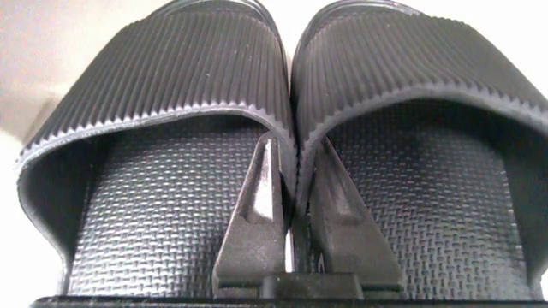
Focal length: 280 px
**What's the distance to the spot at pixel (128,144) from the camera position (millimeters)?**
121

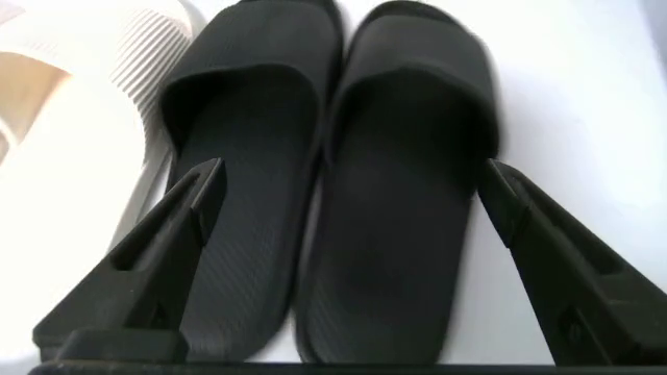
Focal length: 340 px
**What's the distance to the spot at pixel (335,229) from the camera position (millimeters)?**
181

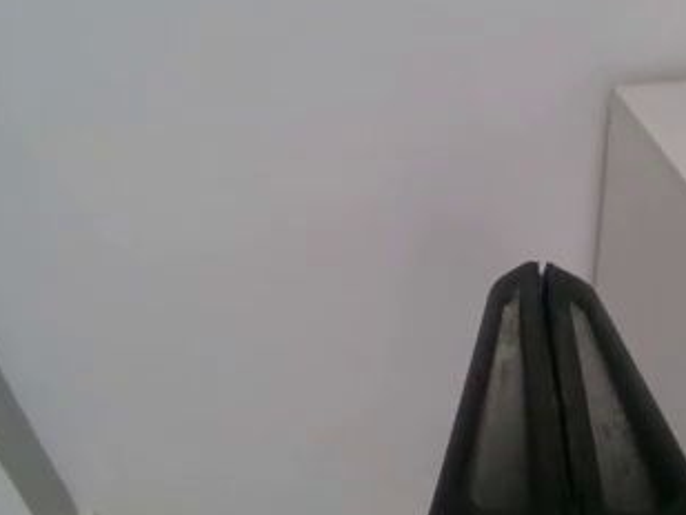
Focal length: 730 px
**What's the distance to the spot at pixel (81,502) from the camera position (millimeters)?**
833

